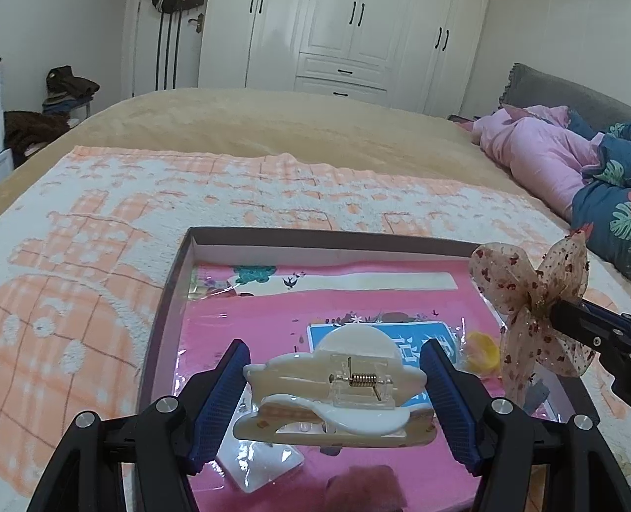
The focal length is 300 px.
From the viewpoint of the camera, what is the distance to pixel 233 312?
0.224 meters

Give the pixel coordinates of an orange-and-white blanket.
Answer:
(62, 312)

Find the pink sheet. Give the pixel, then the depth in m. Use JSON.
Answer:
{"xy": [222, 322], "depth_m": 0.214}

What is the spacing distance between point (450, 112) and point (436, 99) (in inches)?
8.24

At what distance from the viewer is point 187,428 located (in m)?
0.065

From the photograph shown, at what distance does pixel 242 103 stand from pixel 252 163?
67.0 centimetres

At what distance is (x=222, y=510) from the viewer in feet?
0.362

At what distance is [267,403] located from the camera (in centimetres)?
8.1

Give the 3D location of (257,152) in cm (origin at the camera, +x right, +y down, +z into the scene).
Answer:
(-10.3, -18.3, 51.0)

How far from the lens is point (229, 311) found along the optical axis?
0.223m

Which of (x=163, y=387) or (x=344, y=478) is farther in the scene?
(x=163, y=387)

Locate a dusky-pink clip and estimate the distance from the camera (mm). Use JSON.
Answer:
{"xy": [358, 499], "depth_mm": 106}

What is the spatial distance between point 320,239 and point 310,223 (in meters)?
0.079

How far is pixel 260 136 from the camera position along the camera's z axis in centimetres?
61.3

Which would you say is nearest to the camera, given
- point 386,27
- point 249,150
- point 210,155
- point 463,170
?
point 210,155

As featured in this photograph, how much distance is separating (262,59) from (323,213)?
2314 mm

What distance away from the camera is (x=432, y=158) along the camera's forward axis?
2.348ft

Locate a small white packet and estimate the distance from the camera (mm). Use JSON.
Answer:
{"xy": [260, 467], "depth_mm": 126}

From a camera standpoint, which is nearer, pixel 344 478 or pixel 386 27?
pixel 344 478

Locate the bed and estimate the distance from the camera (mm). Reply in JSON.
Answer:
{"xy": [284, 124], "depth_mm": 731}

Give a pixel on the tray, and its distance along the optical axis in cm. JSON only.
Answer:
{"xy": [171, 302], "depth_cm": 19.1}

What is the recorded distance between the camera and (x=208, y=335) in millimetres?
202

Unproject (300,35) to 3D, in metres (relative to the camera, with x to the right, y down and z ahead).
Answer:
(-0.145, -1.766, 1.959)
